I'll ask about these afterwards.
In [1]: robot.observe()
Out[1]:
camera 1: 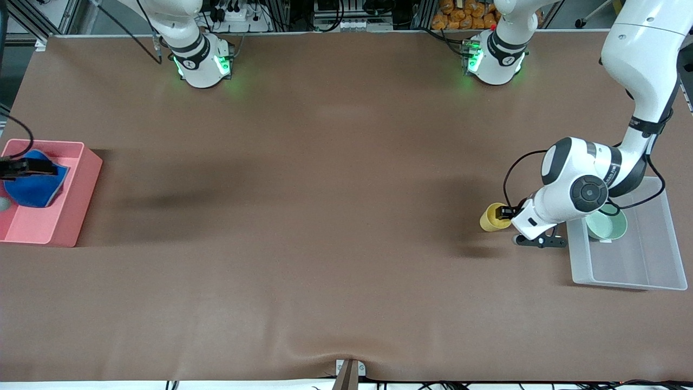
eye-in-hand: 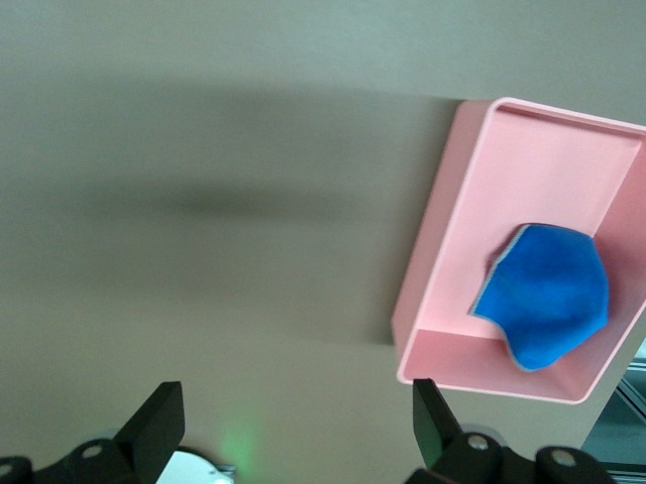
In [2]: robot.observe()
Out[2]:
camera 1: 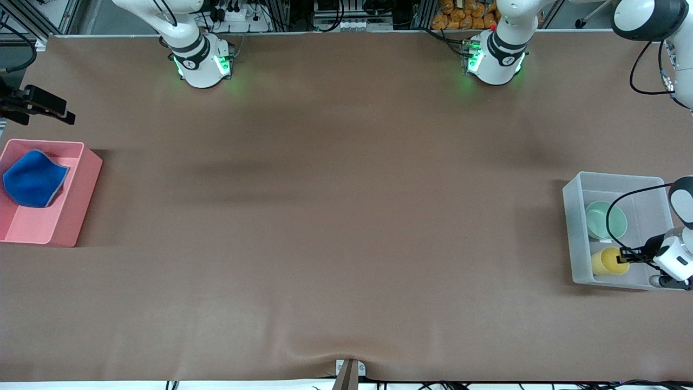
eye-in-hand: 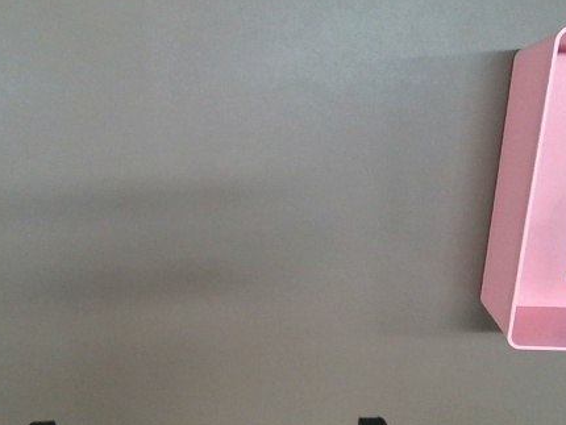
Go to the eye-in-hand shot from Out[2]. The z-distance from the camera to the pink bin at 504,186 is 591 millimeters.
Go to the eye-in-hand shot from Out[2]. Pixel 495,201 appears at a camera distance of 614 millimeters.
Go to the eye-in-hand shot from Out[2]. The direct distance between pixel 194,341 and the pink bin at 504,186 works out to 419 millimeters.
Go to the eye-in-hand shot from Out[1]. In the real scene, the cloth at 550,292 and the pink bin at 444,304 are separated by 129 millimeters, point to point.
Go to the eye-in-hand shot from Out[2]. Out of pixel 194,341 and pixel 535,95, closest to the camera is pixel 535,95.
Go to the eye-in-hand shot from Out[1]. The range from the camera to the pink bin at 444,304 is 531 millimeters.
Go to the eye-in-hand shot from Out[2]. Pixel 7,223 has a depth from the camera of 616 millimeters.
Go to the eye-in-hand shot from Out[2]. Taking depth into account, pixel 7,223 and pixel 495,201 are 595 millimeters apart.
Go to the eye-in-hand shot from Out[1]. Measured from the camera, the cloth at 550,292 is 459 millimeters away.
